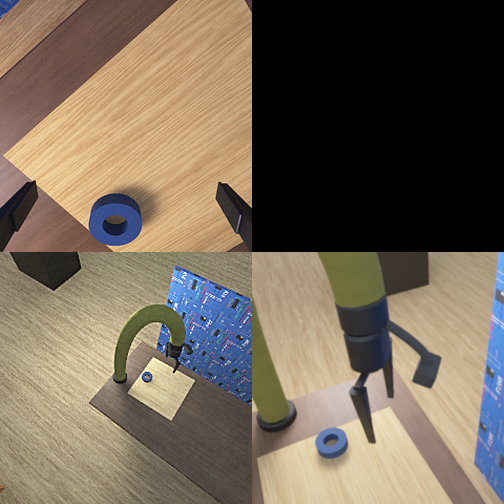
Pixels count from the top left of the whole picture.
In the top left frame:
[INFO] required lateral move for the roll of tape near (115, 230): Left.
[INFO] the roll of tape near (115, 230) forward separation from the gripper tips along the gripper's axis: 10.6 centimetres.
